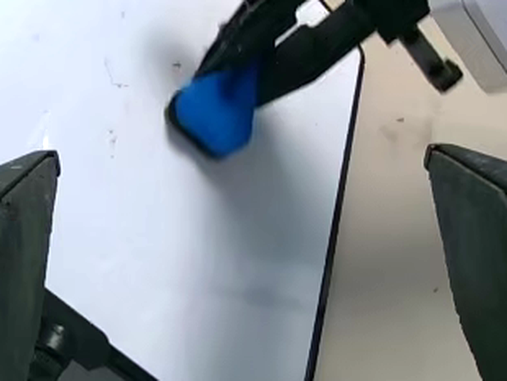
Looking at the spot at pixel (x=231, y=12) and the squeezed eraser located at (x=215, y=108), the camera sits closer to the squeezed eraser located at (x=215, y=108).
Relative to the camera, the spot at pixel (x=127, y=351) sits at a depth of 8.3 centimeters.
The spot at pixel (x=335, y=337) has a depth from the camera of 12.3 centimeters.
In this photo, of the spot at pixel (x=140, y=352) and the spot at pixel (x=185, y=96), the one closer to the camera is the spot at pixel (x=140, y=352).
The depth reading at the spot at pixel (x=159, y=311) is 9.0 centimeters.
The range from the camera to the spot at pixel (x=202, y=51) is 12.0 centimeters.
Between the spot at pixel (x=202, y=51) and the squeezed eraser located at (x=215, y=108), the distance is 1.8 centimeters.
